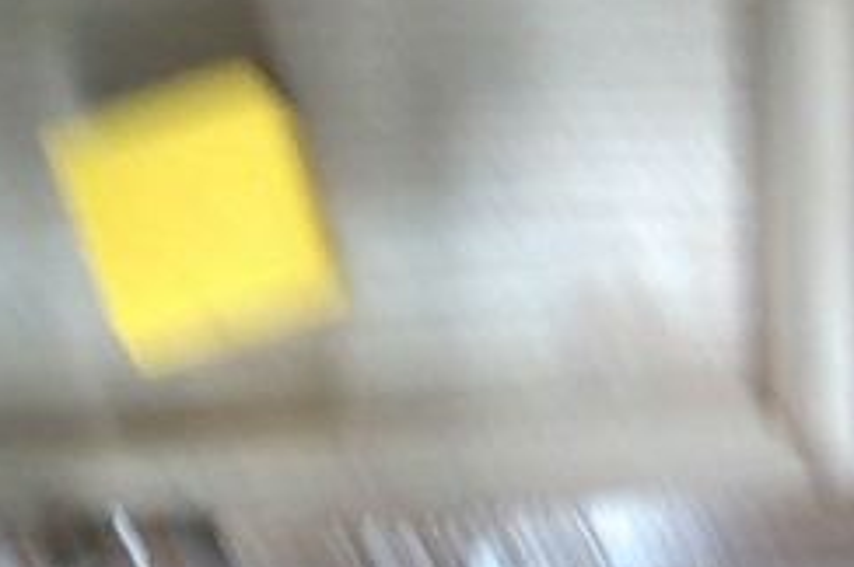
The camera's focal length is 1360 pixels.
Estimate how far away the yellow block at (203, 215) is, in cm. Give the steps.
True span ≈ 5.1 cm
Opposite edges: (85, 255), (314, 178)
Span in the image = √((314 − 85)² + (255 − 178)²) = 242 px
Distance = focal length × true span ÷ span in the image = 1360 × 5.1 ÷ 242 = 28.7 cm
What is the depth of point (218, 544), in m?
0.295
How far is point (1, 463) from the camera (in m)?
0.334
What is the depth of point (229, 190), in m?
0.280
